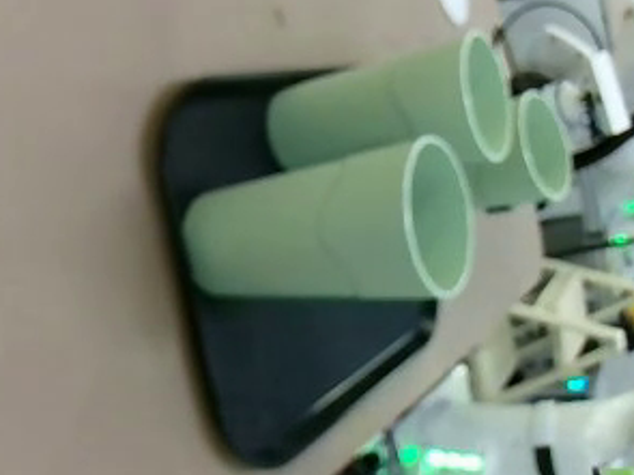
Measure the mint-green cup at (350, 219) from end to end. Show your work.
Real size ~ 17.1 cm
Opposite edges: (185, 219), (471, 219)
Size in pixels = 471 - 185 = 286 px
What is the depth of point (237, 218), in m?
0.45
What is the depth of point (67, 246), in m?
0.40
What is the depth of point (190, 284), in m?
0.47
